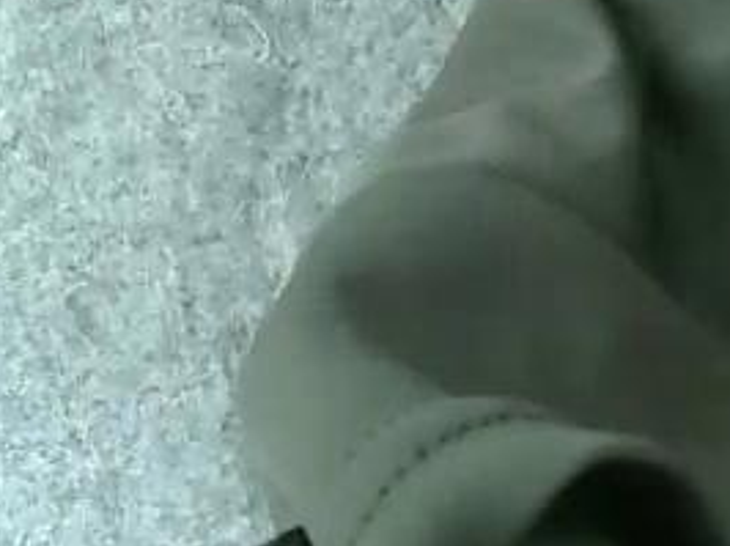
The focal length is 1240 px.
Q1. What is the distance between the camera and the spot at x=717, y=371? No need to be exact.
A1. 7 in or so.

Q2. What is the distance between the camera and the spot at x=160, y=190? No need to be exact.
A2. 9 in or so.

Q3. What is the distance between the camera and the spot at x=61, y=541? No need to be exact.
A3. 9 in or so.

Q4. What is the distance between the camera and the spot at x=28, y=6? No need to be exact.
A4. 10 in or so.

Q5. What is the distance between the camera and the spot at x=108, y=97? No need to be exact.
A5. 9 in or so.

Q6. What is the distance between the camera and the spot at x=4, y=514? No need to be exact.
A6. 9 in or so.

